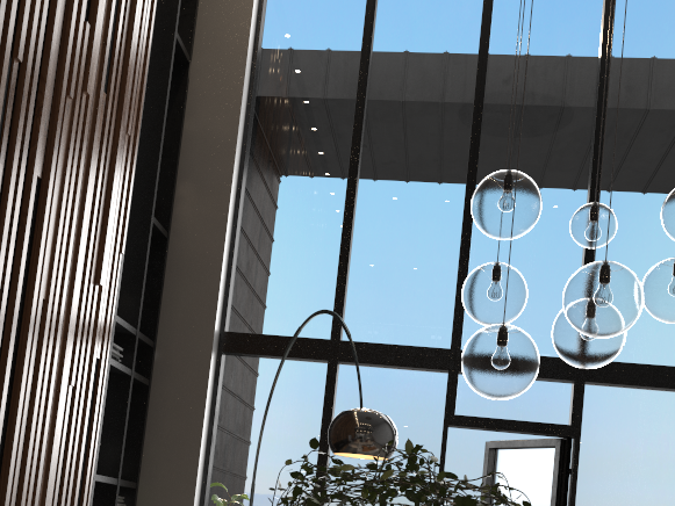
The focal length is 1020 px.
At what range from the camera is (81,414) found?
5.42 metres

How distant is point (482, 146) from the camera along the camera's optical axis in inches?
306

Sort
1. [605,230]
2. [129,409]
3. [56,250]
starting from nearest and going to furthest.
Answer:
1. [605,230]
2. [56,250]
3. [129,409]

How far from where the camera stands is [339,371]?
740 cm

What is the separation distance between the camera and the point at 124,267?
22.9ft

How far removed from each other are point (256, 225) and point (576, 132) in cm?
241

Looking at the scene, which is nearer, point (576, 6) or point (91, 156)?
point (91, 156)

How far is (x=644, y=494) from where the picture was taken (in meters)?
6.97

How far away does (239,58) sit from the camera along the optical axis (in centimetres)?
785

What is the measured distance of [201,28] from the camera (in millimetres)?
7957

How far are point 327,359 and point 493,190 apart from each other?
3932mm

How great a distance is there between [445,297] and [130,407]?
241cm

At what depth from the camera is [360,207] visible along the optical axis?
304 inches

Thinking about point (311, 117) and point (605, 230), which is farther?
point (311, 117)

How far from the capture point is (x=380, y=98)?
795 centimetres

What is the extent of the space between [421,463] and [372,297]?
6213mm

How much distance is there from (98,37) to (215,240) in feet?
7.65

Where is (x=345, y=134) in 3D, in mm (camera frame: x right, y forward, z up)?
(51, 7901, 874)

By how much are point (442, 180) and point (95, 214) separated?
305cm

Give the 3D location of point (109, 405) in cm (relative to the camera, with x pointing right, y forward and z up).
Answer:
(-153, 671, -102)

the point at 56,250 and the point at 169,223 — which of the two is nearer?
the point at 56,250

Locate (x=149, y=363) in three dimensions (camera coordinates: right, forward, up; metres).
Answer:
(-1.35, 7.23, -0.79)

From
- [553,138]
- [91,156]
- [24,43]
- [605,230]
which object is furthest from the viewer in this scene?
[553,138]
